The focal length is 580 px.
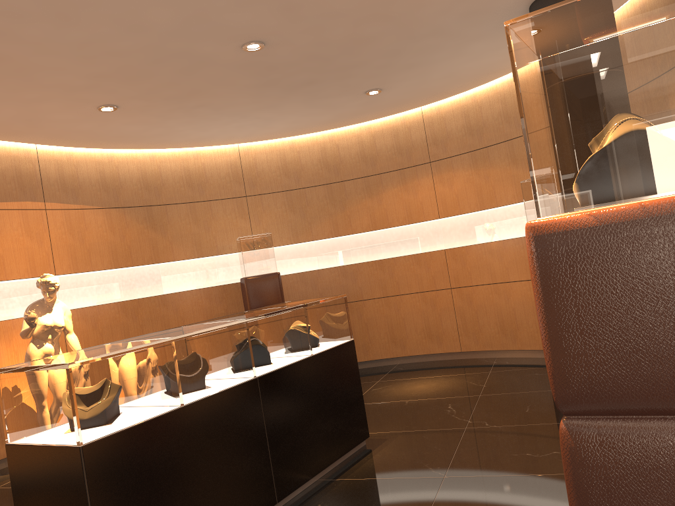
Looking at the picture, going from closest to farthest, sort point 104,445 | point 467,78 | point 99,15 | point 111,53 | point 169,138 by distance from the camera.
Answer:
point 104,445 → point 99,15 → point 111,53 → point 467,78 → point 169,138

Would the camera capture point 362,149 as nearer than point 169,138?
No

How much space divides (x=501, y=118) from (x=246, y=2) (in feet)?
12.9

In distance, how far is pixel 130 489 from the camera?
278 cm

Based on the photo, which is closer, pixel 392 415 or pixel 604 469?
pixel 604 469

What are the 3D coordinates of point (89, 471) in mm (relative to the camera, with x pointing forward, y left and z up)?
(2613, 1109, -977)

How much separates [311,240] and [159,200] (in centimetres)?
208

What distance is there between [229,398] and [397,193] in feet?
16.2

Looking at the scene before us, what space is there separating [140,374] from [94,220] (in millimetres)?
4607

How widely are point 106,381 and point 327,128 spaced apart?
571 centimetres

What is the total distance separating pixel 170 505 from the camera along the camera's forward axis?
9.71ft

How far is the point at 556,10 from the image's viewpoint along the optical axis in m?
1.40

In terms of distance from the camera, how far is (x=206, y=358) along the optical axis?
10.9 feet

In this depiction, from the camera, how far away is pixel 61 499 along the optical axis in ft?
8.82

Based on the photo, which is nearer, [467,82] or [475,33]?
[475,33]

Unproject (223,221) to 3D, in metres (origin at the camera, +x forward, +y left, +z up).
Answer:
(7.92, 1.55, 0.43)

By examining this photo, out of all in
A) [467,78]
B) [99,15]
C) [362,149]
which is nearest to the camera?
[99,15]

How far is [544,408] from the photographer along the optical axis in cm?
490

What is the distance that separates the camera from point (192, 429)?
10.3 ft

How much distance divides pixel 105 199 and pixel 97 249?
632 millimetres

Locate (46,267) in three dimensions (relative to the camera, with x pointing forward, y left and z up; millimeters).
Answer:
(6443, 3208, -156)

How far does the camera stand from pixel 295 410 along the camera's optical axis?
395 cm

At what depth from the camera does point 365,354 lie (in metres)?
8.03
